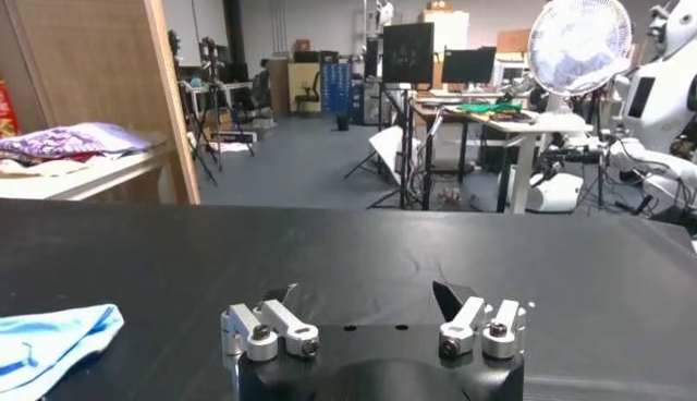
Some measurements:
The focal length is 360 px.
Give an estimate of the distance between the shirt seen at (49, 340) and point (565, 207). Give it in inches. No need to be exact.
114in.

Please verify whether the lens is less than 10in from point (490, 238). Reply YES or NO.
NO.

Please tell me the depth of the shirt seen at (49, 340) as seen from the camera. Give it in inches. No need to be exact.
12in.

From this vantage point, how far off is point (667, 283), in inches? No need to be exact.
16in.

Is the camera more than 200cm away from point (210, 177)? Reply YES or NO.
YES.

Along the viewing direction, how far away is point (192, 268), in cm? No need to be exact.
46cm.

